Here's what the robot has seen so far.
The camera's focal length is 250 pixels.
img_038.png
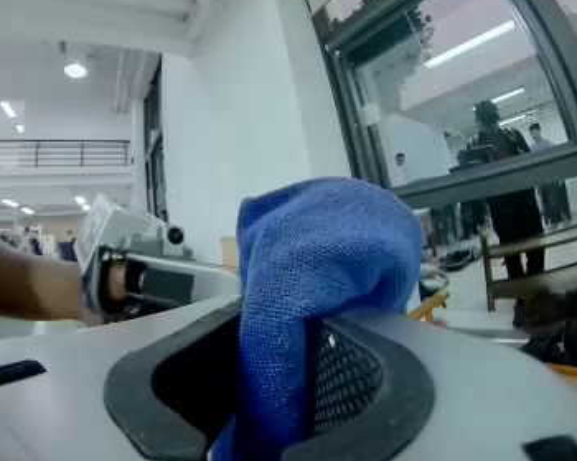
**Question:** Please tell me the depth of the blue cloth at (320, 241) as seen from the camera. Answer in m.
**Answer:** 0.087 m

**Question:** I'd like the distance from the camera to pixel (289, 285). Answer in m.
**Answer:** 0.087 m

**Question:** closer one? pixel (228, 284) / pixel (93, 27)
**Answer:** pixel (228, 284)

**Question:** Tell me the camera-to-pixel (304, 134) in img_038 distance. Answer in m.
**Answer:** 0.934 m

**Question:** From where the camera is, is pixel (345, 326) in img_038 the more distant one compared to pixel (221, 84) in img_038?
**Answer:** no

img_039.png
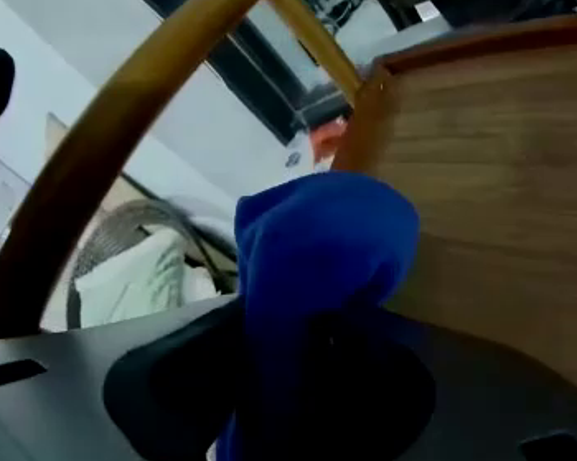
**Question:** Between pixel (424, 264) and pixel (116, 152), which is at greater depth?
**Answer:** pixel (424, 264)

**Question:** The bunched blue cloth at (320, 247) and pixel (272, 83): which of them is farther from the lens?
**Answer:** pixel (272, 83)

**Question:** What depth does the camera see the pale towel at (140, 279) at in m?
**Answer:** 0.566 m

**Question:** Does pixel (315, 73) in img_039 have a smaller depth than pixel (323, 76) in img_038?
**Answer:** yes

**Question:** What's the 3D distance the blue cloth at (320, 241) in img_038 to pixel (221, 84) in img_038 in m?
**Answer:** 1.677 m

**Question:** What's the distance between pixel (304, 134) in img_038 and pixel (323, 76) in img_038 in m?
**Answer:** 0.378 m

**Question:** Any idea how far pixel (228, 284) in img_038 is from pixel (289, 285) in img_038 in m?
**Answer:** 0.089 m

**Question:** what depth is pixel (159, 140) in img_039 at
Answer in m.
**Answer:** 0.433 m

